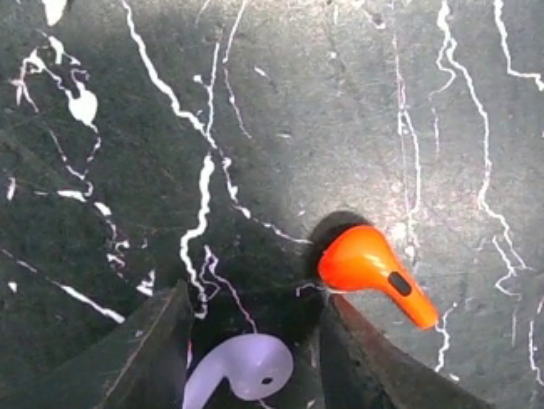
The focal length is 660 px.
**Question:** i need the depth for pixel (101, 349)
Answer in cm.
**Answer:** 10.2cm.

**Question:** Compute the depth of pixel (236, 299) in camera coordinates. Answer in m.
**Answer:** 0.151m.

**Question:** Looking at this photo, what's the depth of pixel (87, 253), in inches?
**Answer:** 5.7in.

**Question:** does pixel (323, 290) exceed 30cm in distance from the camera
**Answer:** No.

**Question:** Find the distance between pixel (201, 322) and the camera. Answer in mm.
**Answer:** 152mm.

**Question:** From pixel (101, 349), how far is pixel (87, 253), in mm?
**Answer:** 46mm.

